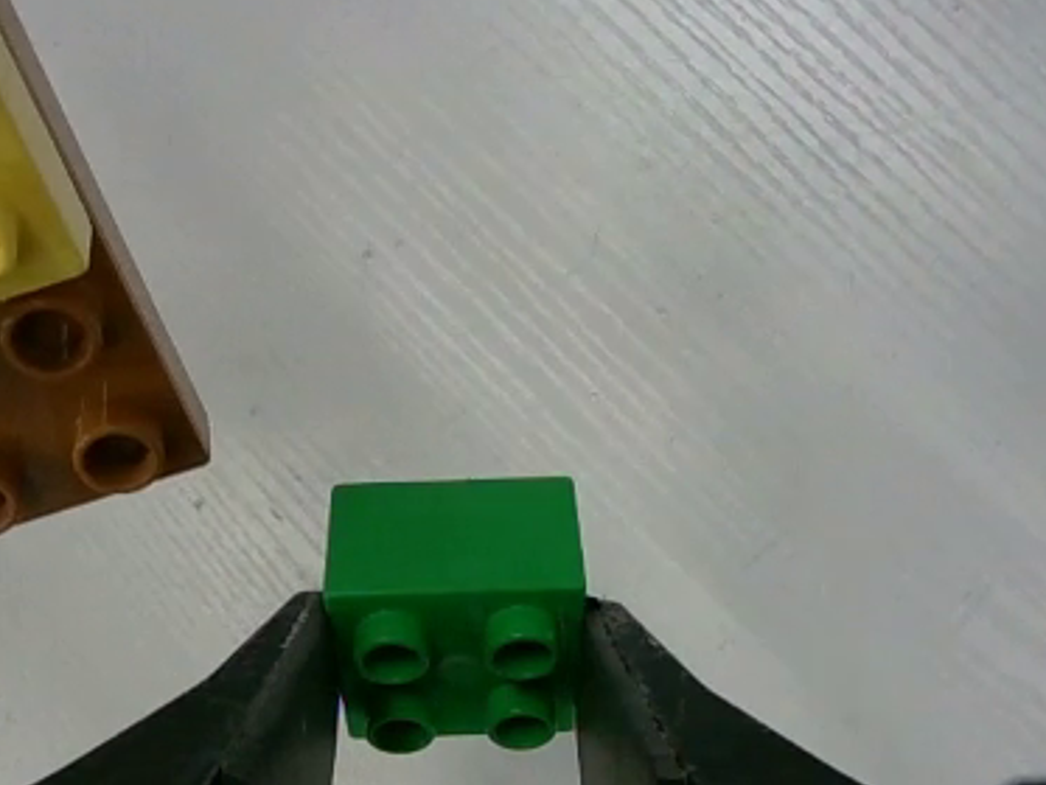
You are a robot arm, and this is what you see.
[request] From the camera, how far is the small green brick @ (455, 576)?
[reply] 13.4 cm.
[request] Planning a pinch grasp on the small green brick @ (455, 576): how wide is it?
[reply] 3.0 cm.
